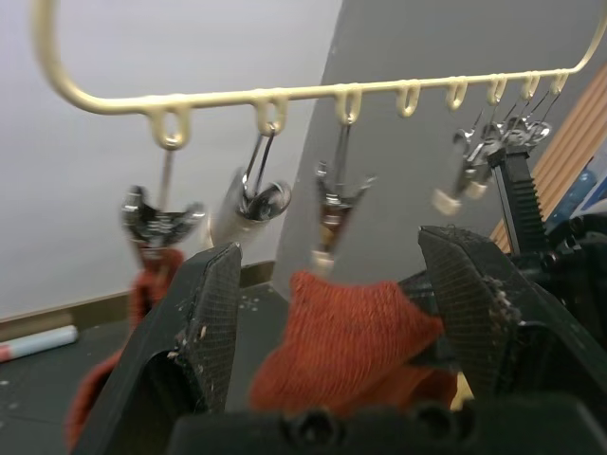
Prompt: What's the depth to the spot at pixel <484, 246>?
a. 33mm b. 52mm c. 82mm
Response: c

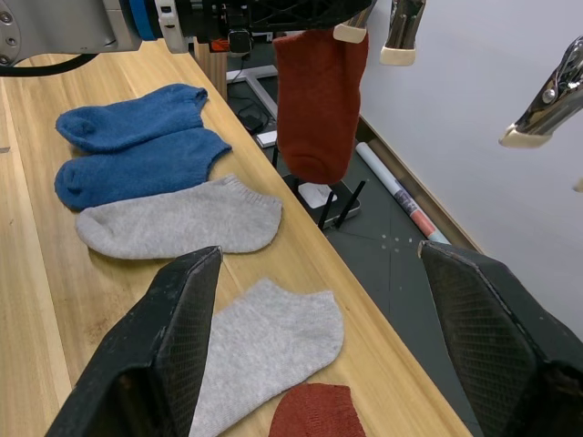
Prompt: What's the depth to the spot at pixel <520, 400>?
a. 62mm b. 40mm
Response: a

